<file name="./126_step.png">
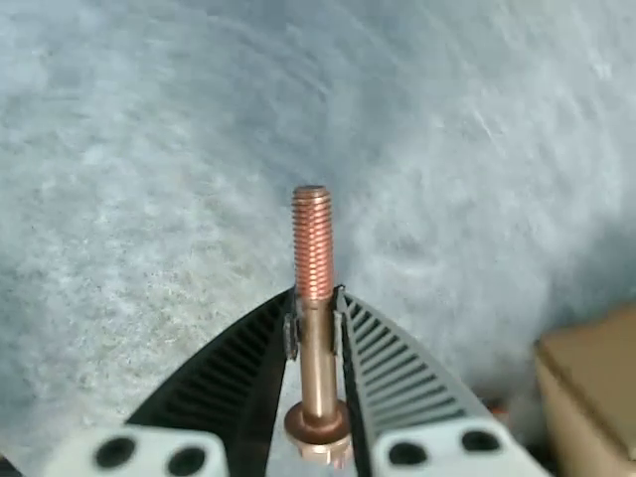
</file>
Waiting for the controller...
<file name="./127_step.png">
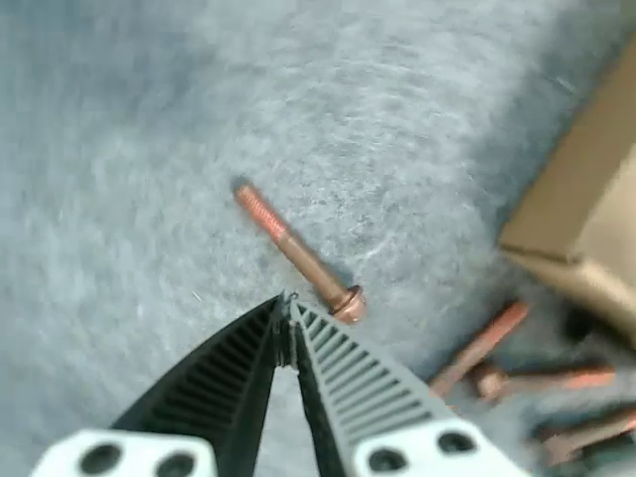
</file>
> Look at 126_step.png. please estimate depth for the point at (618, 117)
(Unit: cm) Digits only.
14.6
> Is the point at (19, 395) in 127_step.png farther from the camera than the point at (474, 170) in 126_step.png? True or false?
true
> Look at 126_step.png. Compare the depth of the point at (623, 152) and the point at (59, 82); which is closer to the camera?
point at (59, 82)
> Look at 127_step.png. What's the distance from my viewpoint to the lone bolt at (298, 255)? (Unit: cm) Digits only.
19.7
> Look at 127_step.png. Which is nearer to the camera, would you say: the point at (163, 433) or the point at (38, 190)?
point at (163, 433)
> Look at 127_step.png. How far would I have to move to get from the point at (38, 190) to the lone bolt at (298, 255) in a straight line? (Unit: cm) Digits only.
11.2
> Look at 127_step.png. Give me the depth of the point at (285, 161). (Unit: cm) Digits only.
19.6
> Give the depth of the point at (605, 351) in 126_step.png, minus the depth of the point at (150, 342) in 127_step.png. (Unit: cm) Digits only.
-4.3
